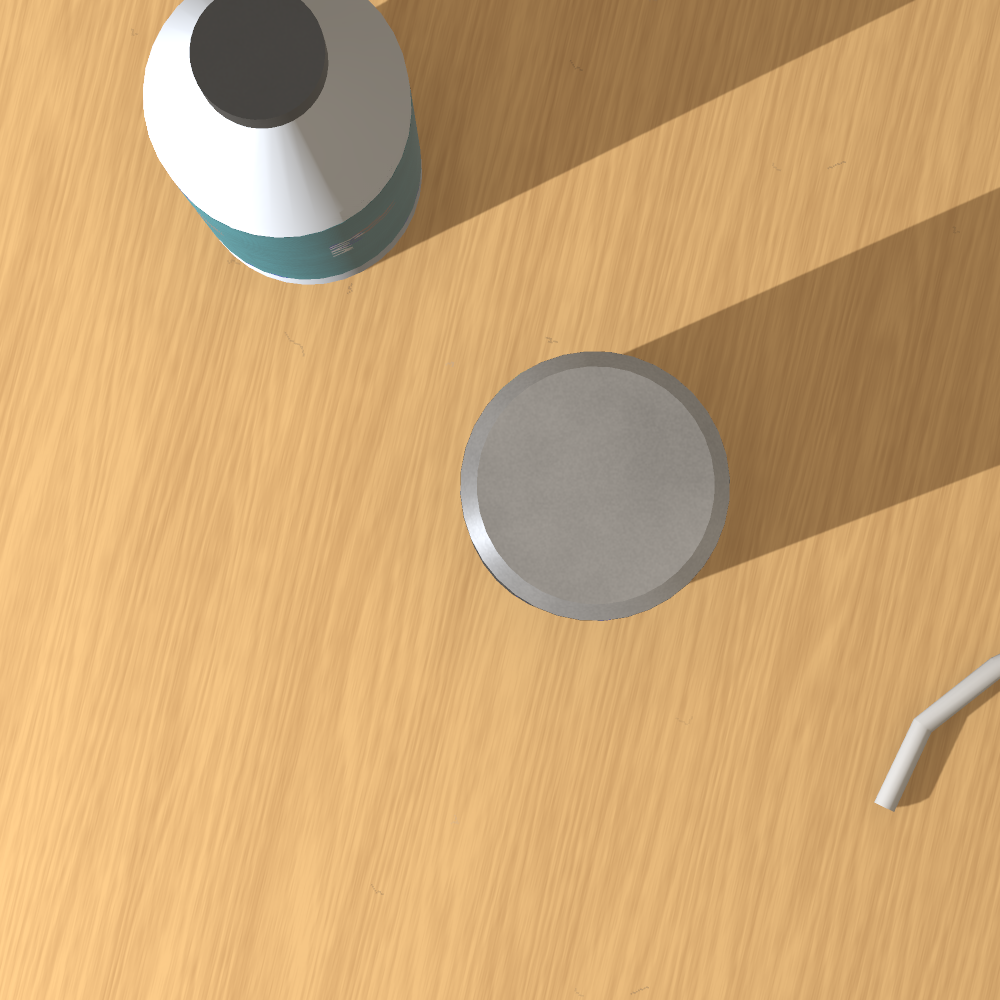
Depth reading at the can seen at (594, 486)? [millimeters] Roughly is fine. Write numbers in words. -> Seven hundred forty-one millimetres.
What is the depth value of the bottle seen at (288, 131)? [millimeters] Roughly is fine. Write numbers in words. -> Six hundred ninety-six millimetres.
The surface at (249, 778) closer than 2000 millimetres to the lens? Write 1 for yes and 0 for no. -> 1
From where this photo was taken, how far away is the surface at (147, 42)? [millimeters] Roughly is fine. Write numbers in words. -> Eight hundred sixty-seven millimetres.
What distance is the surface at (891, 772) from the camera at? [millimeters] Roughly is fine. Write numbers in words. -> Eight hundred fifty-seven millimetres.
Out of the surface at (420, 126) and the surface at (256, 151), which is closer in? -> The surface at (256, 151).
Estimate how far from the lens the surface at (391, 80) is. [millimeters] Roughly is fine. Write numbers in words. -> Seven hundred twenty-three millimetres.
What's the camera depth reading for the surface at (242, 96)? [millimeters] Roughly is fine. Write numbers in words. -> Six hundred seventy-two millimetres.
